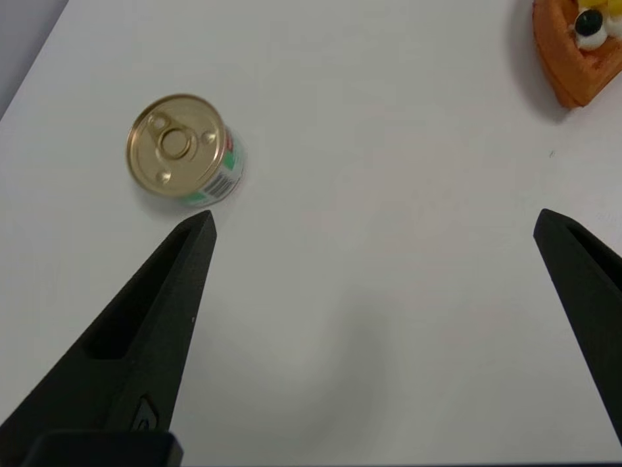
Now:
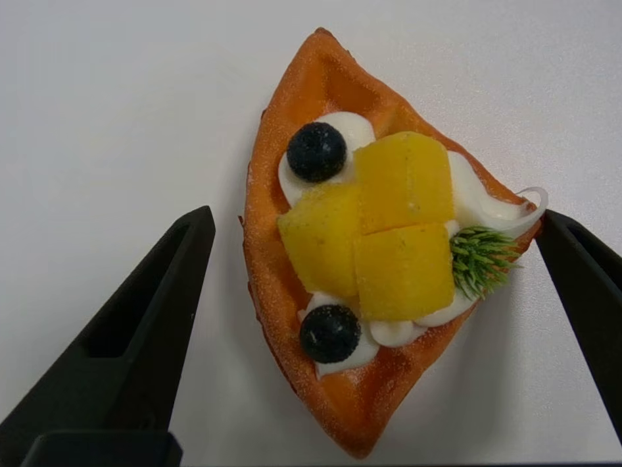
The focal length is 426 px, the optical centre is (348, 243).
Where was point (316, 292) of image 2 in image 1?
[585, 14]
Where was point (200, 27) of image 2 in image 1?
out of view
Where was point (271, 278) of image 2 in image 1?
[558, 18]
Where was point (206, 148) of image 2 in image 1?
out of view
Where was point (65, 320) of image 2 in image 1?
[437, 57]
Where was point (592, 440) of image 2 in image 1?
out of view
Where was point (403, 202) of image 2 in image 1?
out of view
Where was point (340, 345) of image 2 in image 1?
[597, 28]
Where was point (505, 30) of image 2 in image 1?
out of view
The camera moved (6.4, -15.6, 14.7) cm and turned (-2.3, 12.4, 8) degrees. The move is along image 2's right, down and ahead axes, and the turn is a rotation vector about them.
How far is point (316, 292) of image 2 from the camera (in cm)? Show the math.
Same point in image 1: (585, 14)
Lens distortion: small
Corrected for the turn = (585, 14) rotated by (2.3, -12.4, -8) degrees = (448, -12)
Shift in y = -12 - 292 = -304 px
Pixels from centre = -12 - 243 = -255 px
Depth = (focal length * move down - pixels from centre * move ahead) / shift = (426 * (-15.6) - (-255) * 14.7) / (-304) = (-6645.6 - (-3748.5)) / (-304) = -2897.1 / (-304) = 9.5 cm
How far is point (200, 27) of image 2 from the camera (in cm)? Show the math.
Same point in image 1: out of view, so can't triangulate
Depth ~ 13.7 cm
